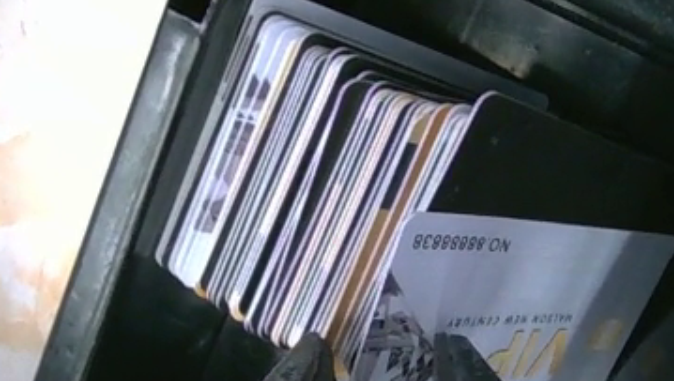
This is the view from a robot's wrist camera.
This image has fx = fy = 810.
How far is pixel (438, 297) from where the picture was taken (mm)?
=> I'd say 142 mm.
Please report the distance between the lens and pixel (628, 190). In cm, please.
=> Approximately 15.7 cm.
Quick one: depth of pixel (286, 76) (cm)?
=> I'd say 14.4 cm.
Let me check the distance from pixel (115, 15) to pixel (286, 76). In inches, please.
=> Around 4.0 in.
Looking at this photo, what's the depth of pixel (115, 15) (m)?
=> About 0.228 m from the camera.
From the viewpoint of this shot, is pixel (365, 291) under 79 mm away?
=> No.
